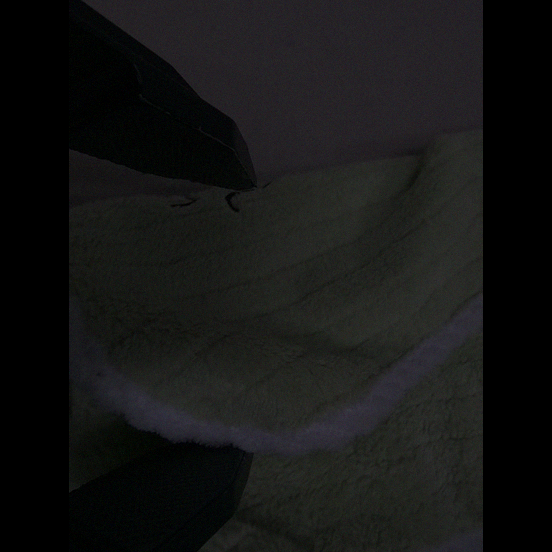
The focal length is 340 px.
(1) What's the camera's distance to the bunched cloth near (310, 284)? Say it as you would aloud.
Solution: eleven centimetres
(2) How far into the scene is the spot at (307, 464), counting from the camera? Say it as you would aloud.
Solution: nine centimetres
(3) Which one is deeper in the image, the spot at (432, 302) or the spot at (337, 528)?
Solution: the spot at (432, 302)
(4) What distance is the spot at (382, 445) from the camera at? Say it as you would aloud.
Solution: ten centimetres
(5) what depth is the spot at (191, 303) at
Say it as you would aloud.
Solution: nine centimetres
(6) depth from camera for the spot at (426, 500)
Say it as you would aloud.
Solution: ten centimetres
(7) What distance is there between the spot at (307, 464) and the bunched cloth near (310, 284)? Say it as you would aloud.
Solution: five centimetres
